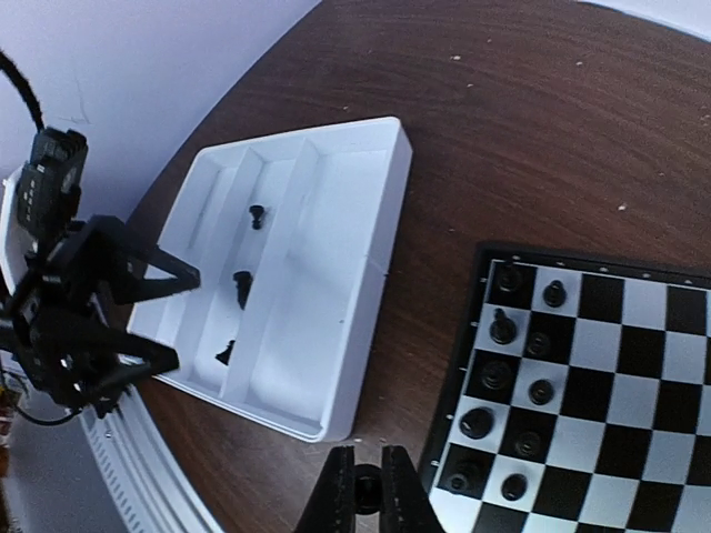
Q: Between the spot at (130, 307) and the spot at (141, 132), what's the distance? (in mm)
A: 289 mm
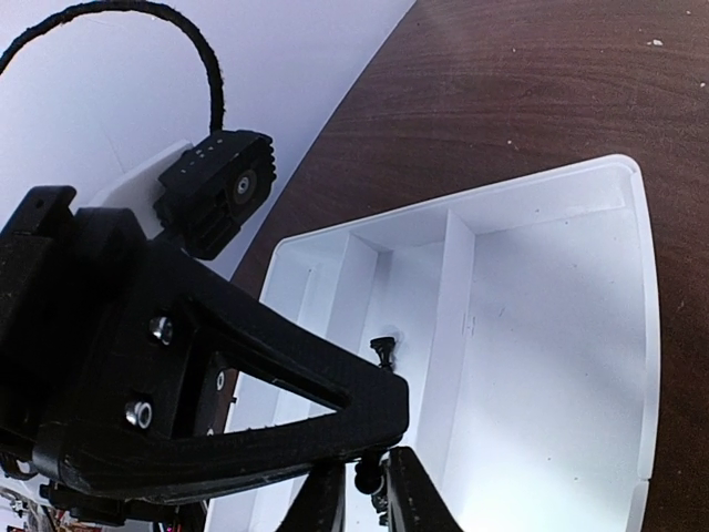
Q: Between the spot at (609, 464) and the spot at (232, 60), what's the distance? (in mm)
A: 528 mm
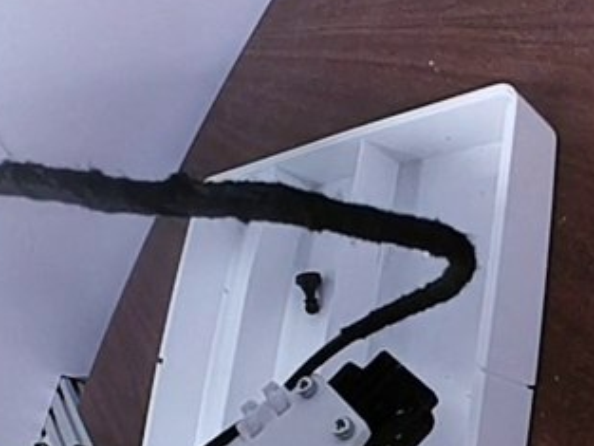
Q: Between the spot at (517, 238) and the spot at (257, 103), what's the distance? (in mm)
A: 338 mm
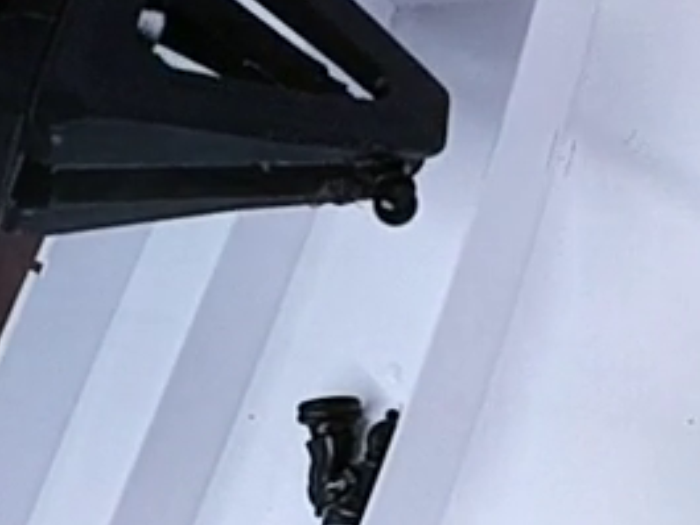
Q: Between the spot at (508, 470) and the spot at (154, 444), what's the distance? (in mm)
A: 101 mm
